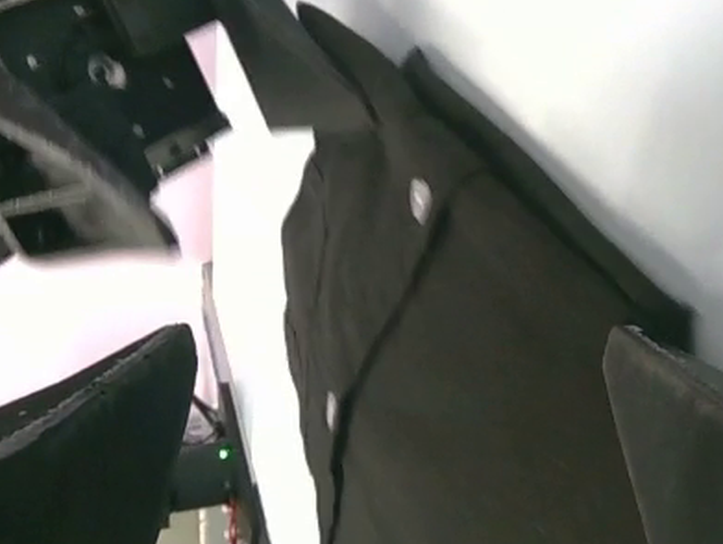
* **the point at (494, 63) depth (from camera):** 9.0 inches
* **camera depth of the point at (226, 248):** 31.2 inches
* **the point at (296, 28) distance from lens:** 11.7 inches
* **distance camera to the point at (631, 237):** 6.7 inches
* **further back: the point at (24, 169) or the point at (337, 145):** the point at (337, 145)
* **estimated depth of the point at (572, 330):** 7.0 inches
* **estimated 3D distance, the point at (337, 145) to the point at (24, 169):** 5.1 inches
